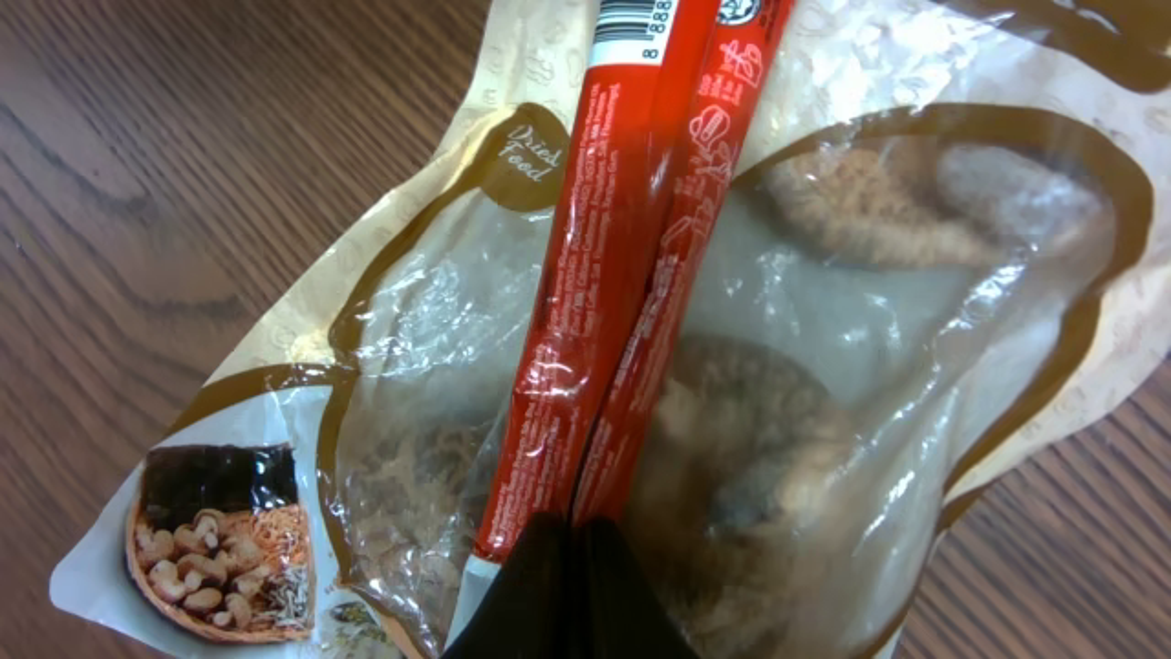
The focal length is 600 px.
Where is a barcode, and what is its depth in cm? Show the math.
Position in the image: (632, 33)
Edge pixels: (595, 32), (668, 32)
Apparent span = 668 - 595 = 73 px
True span ≈ 1.2 cm
Depth = focal length · true span / apparent span = 600 · 1.2 / 73 = 9.9 cm
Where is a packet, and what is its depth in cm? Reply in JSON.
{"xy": [924, 323], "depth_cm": 10.4}
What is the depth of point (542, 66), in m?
0.12
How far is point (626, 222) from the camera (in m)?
0.09
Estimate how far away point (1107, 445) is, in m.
0.11
